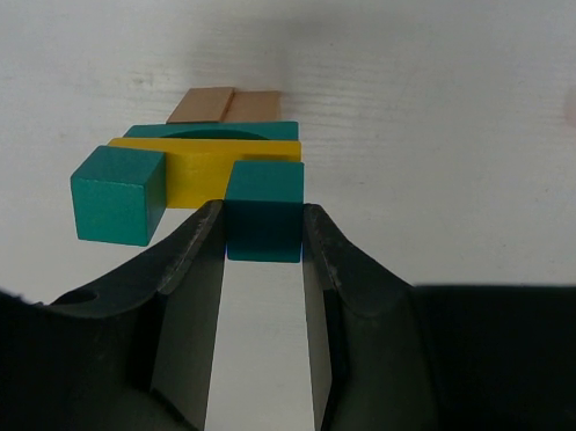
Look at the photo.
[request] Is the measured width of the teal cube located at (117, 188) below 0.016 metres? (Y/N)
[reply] N
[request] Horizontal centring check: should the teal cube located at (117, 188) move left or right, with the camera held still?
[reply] right
